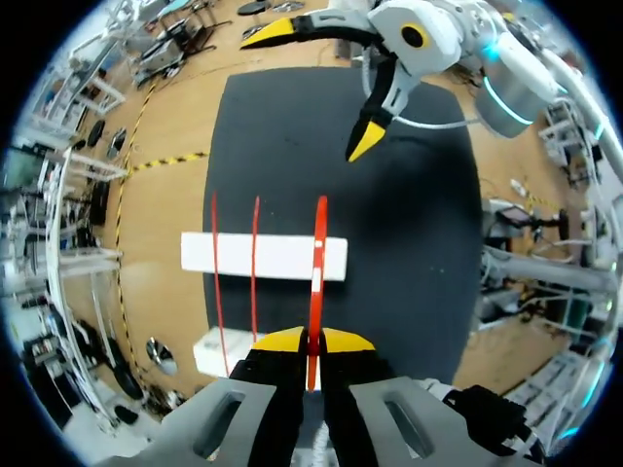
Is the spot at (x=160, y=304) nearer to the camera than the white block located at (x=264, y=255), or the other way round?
the white block located at (x=264, y=255)
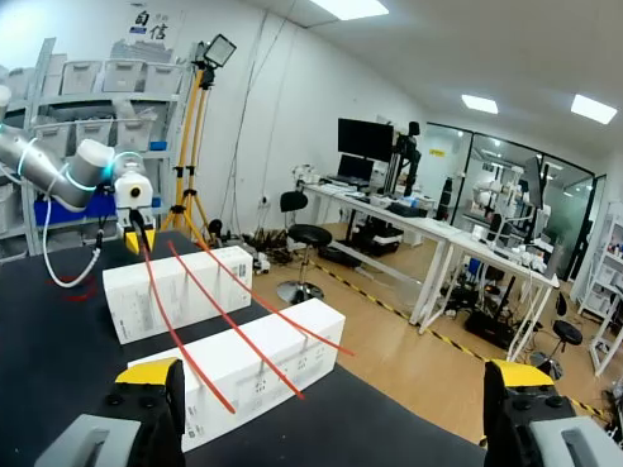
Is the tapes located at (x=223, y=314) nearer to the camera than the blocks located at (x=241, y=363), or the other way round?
the blocks
